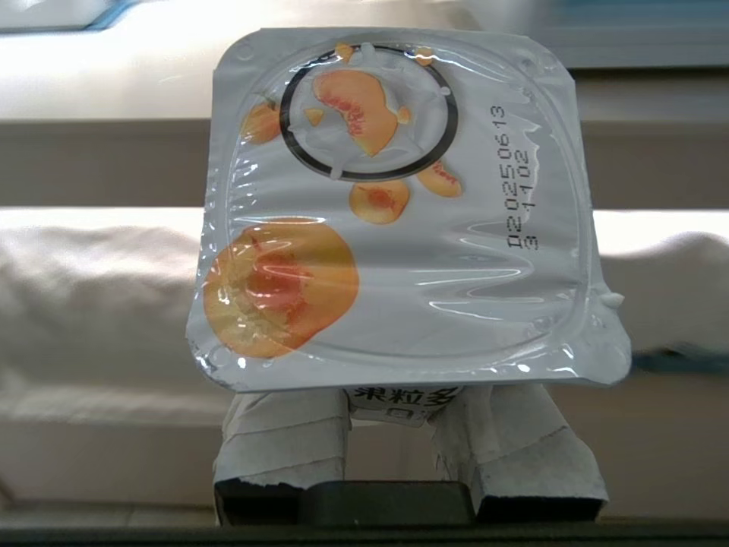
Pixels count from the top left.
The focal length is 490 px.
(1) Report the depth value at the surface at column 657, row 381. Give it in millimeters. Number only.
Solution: 852
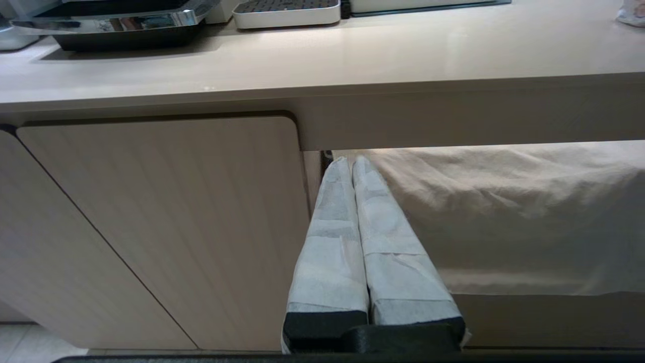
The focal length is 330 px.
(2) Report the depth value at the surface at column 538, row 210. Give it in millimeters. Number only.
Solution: 697
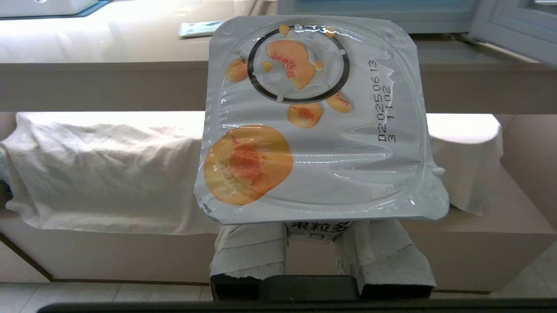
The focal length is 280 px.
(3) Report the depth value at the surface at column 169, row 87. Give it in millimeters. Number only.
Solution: 523
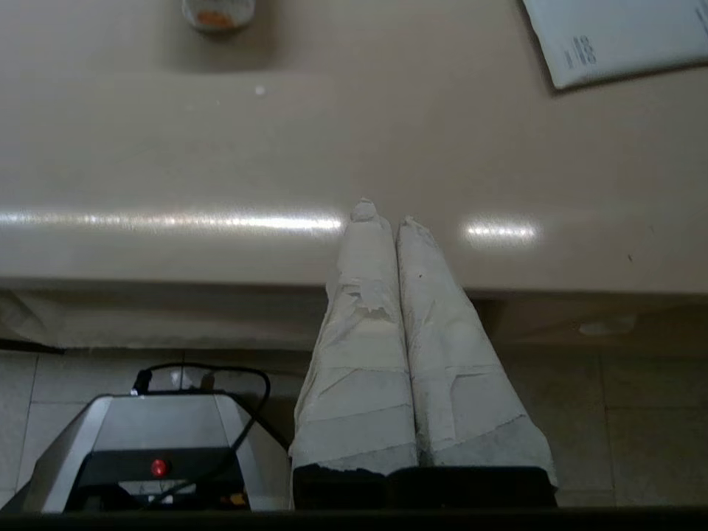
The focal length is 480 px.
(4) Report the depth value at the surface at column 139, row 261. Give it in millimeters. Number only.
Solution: 232
